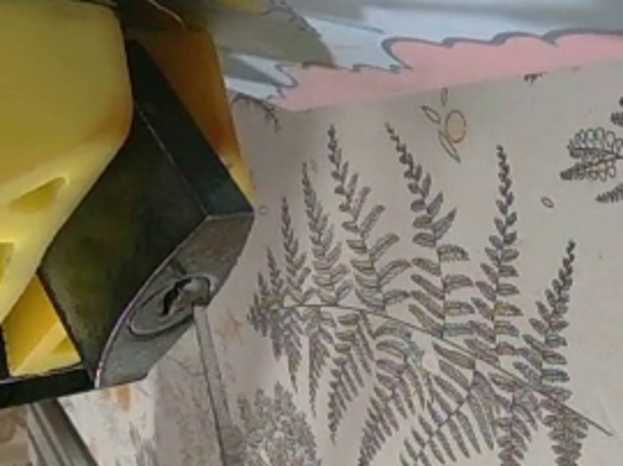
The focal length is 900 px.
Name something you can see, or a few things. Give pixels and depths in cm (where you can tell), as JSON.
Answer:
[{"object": "key", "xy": [218, 409]}, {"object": "black padlock", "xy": [167, 224], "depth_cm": 9.6}]

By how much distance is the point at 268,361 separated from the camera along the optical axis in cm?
30.6

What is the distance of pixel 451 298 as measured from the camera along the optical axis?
21.5cm

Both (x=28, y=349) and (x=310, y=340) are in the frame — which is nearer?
(x=28, y=349)

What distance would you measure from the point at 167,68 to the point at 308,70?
2.4cm

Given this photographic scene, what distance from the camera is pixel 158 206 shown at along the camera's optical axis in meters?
0.097

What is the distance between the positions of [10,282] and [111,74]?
0.031 meters

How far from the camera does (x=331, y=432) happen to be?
0.271 metres

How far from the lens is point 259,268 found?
30.7 cm

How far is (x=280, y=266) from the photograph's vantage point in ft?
0.965

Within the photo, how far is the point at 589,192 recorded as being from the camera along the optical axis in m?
0.175

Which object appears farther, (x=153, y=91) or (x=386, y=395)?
(x=386, y=395)

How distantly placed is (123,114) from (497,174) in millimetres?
119

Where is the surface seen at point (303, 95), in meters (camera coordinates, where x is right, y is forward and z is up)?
(-0.001, 0.139, 0.021)

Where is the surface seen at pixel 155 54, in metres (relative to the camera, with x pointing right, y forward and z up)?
(-0.019, 0.107, 0.021)

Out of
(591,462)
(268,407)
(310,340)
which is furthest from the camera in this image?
(268,407)

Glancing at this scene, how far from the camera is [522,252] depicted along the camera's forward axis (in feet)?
0.632

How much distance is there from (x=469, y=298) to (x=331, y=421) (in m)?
0.081
